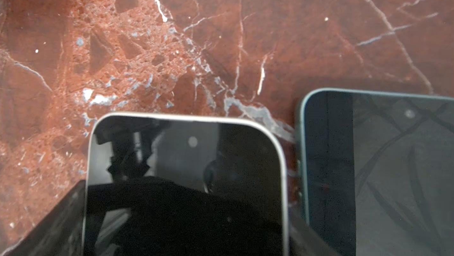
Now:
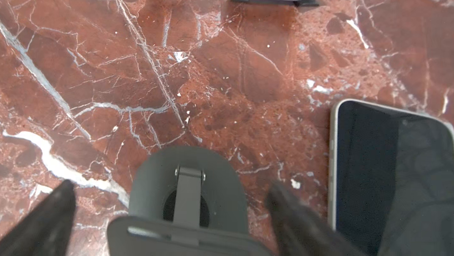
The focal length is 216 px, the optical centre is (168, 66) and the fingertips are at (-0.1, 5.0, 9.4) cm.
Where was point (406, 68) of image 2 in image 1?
[213, 39]
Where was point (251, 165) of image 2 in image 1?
out of view
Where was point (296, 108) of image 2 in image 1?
[66, 137]
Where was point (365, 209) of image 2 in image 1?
out of view
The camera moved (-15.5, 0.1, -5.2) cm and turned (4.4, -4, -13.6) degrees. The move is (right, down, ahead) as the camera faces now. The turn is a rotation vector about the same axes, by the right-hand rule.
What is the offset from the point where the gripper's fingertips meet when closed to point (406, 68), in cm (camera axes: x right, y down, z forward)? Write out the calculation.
Same point in image 1: (213, 39)
Lens distortion: small
With the camera's turn undone = (213, 39) rotated by (-4.4, 4, 13.6) degrees = (232, 68)
Disparity in x = 232 - 406 = -174 px
Pixels from centre = 232 - 168 = 64 px
Depth = (focal length * move right - pixels from centre * move ahead) / disparity = (216 * (-15.5) - 64 * (-5.2)) / (-174) = (-3348 - (-332.8)) / (-174) = -3015.2 / (-174) = 17.3 cm
Right of the camera = (x - centre x) * depth / focal length = (406 - 168) * 17.3 / 216 = 19.1 cm
Down from the camera = (y - centre y) * depth / focal length = (68 - 66) * 17.3 / 216 = 0.2 cm
From the fingertips = (right, down, depth) - fingertips = (19.1, 0.2, 17.3) - (-0.1, 5.0, 9.4) = (19.2, -4.8, 7.9) cm
Between the fingers? no
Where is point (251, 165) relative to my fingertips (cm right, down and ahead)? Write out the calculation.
Same point in image 1: out of view, so can't triangulate
Estimated depth ~ 15.7 cm
Right of the camera ~ 6.1 cm
Down from the camera ~ 6.7 cm
From the fingertips = (right, down, depth) - fingertips = (6.1, 6.7, 15.7) - (-0.1, 5.0, 9.4) = (6.2, 1.7, 6.3) cm
Between the fingers? no
